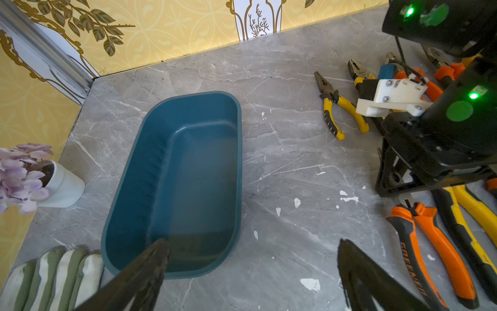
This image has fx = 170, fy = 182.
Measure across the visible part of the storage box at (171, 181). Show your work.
Real size ≈ 24.7 cm
Opposite edges: (169, 279), (174, 96)
Apparent size = √((174 - 169)² + (279 - 96)²) = 183 px
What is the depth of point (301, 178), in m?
0.266
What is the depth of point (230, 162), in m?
0.296
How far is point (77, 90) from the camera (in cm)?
49.6
